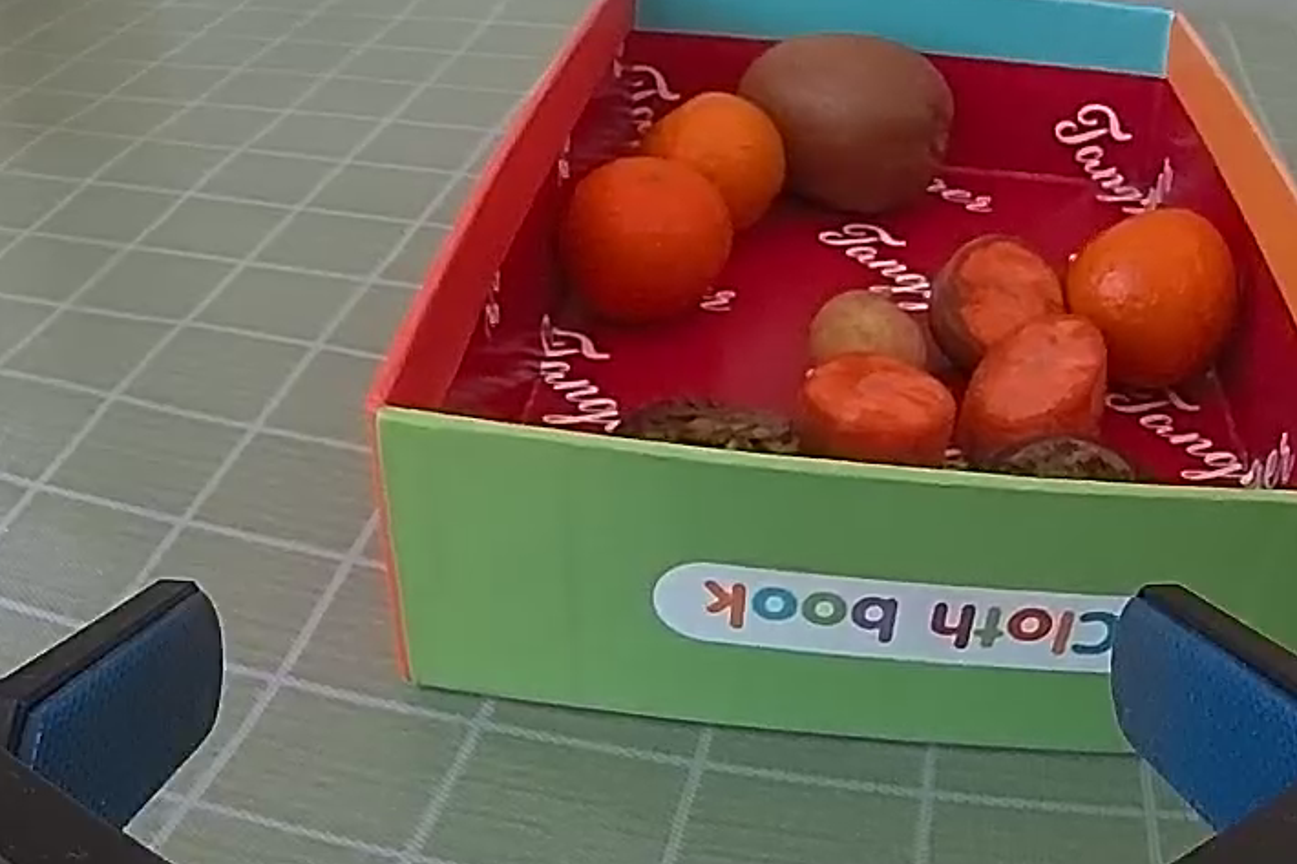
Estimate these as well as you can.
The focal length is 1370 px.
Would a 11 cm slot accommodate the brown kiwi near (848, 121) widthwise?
yes

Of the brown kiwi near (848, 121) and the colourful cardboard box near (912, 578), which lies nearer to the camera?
the colourful cardboard box

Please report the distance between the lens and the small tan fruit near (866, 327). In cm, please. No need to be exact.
29 cm

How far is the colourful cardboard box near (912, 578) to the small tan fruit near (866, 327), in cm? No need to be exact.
10 cm

